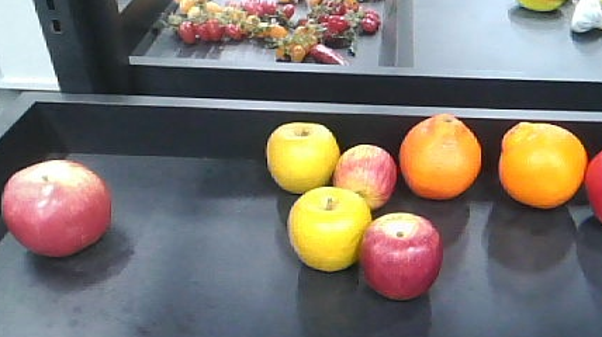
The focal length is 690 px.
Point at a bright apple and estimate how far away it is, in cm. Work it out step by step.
Position in the image: (56, 201)
Opposite edges: (56, 160), (56, 256)
Size in pixels = 256 - 160 = 96 px
Physical size ≈ 8.9 cm
Distance from the camera = focal length * physical size / size in pixels = 690 * 8.9 / 96 = 64.0 cm
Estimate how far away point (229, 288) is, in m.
0.65
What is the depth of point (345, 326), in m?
0.61
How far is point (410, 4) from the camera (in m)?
1.22
